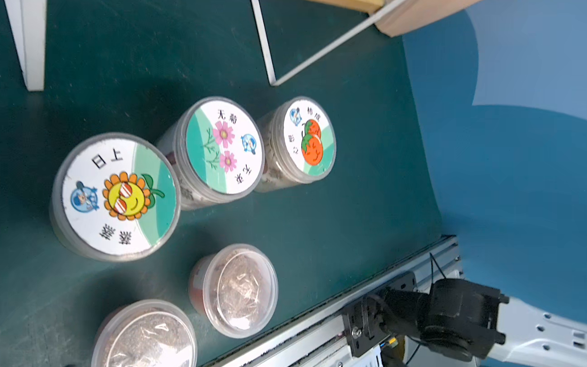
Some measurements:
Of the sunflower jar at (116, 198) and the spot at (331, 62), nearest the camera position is the sunflower jar at (116, 198).
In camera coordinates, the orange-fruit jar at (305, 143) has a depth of 12.7 in.
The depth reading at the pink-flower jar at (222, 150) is 9.7 in.
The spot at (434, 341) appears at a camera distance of 16.5 in.
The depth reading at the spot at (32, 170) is 8.3 in.
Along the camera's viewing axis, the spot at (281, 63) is 17.0 in out.
